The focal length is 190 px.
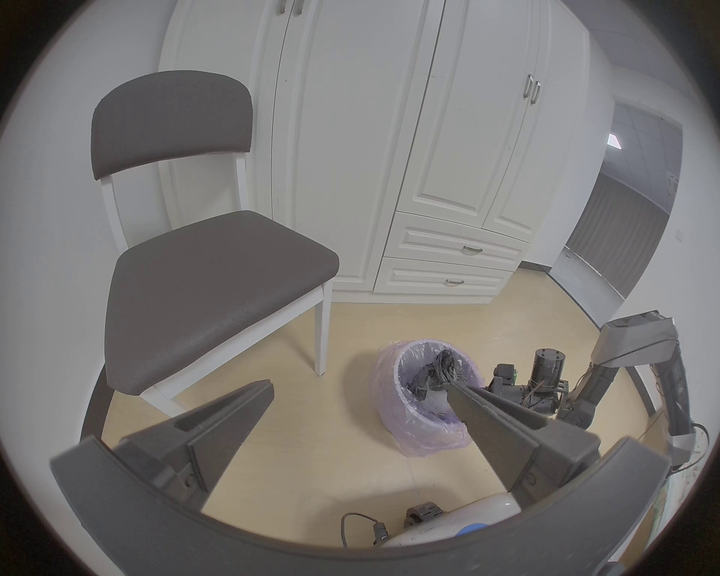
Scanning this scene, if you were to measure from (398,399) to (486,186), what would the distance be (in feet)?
2.498

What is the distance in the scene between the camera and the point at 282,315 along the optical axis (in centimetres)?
30.4

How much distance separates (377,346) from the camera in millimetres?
735

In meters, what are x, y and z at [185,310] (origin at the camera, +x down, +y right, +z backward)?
(0.027, -0.219, -0.192)

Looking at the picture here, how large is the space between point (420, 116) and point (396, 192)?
9.76 inches

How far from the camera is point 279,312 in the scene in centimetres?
29.6

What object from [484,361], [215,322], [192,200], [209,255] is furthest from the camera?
[484,361]

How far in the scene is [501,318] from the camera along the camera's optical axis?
0.999m

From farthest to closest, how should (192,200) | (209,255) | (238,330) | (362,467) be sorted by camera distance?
(192,200) > (362,467) > (209,255) > (238,330)

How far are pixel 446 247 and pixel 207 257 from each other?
78.3cm

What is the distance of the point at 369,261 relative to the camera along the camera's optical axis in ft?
2.455

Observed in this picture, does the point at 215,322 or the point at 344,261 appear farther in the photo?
the point at 344,261

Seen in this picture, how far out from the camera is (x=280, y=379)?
564 mm

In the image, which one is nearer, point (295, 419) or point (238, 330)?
point (238, 330)

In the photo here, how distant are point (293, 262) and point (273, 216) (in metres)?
0.366

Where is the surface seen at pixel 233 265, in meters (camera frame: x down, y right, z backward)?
(-0.038, -0.202, -0.277)

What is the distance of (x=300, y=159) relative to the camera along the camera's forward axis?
47.6 cm

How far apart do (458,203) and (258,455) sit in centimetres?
101.1

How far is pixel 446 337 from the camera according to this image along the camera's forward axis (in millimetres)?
826

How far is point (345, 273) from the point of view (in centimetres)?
76.9

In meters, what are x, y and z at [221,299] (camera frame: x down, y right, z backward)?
(0.014, -0.180, -0.221)

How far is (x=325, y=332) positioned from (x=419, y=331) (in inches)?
20.09

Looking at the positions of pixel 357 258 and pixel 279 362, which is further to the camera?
pixel 357 258
